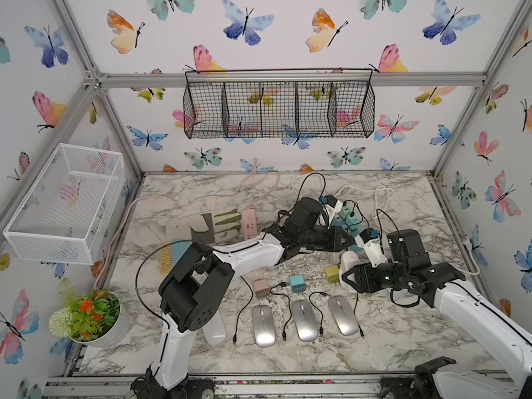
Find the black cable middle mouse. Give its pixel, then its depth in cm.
(326, 293), 91.8 cm
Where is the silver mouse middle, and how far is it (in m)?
(303, 315), 0.858 m
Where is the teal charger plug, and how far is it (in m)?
(298, 283), 0.918 m
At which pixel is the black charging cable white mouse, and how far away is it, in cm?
(251, 296), 91.7 cm
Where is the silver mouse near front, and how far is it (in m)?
(262, 315), 0.861 m
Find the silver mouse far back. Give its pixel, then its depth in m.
(344, 318), 0.861 m
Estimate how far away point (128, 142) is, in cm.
114.9
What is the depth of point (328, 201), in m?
0.823
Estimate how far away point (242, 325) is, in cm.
86.6
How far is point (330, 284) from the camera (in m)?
0.941
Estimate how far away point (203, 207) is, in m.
1.126
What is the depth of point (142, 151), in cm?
118.9
